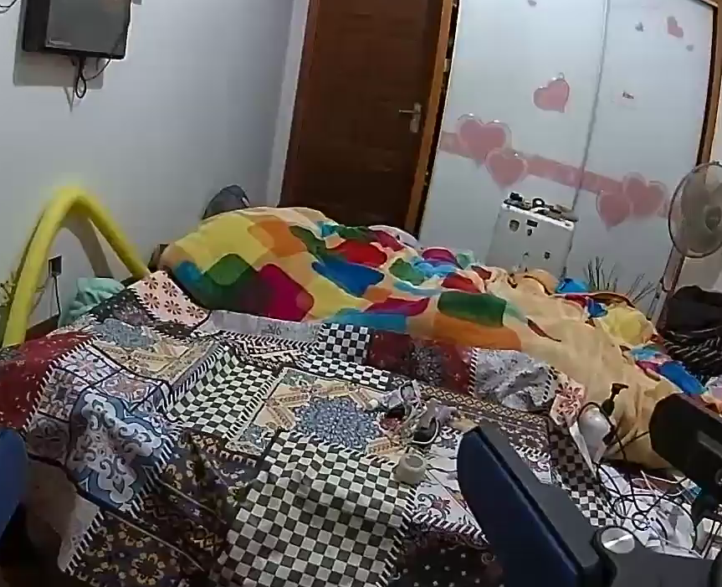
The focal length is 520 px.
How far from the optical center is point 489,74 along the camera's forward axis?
2.358 m

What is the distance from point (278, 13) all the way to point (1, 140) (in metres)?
2.123

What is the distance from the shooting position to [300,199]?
3.367 meters

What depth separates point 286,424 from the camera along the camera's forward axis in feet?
2.284

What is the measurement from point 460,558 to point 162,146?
1897mm

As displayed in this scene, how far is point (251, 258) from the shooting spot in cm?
113.5

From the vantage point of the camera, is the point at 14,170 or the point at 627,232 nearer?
the point at 14,170

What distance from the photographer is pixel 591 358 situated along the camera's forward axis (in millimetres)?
1007

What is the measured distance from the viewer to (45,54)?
1154 mm

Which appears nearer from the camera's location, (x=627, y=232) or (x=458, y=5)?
(x=458, y=5)

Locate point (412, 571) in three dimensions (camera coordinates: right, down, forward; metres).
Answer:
(0.076, 0.325, 0.547)

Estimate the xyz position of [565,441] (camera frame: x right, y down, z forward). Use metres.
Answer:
(0.370, 0.254, 0.833)

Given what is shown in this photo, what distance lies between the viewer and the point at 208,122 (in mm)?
2274

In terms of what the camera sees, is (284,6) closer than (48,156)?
No

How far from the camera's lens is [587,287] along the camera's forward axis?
5.385 ft

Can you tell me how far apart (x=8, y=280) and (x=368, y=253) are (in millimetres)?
1059

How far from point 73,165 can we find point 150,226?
23.36 inches
